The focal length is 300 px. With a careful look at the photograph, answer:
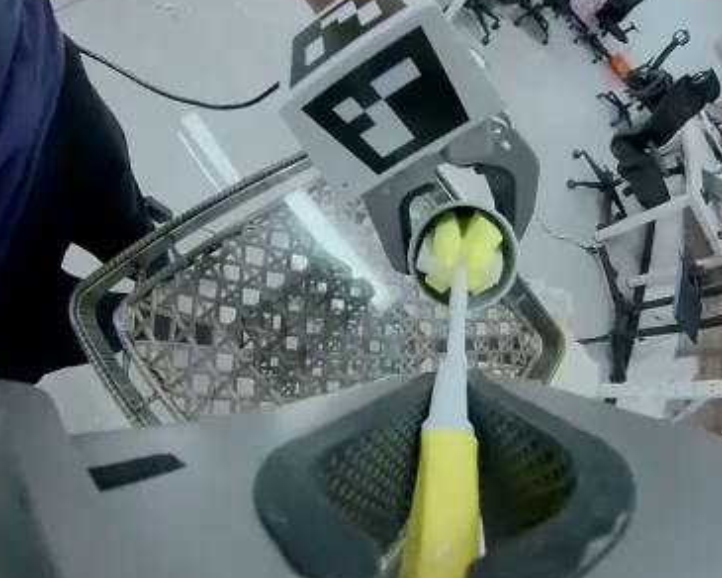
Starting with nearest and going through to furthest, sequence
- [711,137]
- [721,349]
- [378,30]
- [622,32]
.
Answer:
[378,30]
[721,349]
[711,137]
[622,32]

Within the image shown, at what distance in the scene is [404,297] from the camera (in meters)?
0.491

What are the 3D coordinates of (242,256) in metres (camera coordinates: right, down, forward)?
(-0.168, -0.041, 0.432)

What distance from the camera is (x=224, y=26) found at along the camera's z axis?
130.2 cm

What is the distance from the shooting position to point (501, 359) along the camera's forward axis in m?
0.507

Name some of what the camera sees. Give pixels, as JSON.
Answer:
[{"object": "brush", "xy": [438, 509]}]

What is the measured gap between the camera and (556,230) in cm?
147.2

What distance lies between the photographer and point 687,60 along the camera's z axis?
4.925ft

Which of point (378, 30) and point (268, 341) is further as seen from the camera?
point (268, 341)

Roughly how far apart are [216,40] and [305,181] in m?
1.574

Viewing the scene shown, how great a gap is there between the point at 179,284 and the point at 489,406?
430 millimetres

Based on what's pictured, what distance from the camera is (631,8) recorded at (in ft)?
4.974

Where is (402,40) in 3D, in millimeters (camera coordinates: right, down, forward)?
(9, -79, 76)

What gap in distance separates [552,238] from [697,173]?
1.028m

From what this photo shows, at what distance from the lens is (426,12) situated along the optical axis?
67 millimetres

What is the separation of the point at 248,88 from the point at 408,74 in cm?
162.9

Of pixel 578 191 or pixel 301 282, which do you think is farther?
pixel 578 191

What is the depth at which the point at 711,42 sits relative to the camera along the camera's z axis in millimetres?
1114
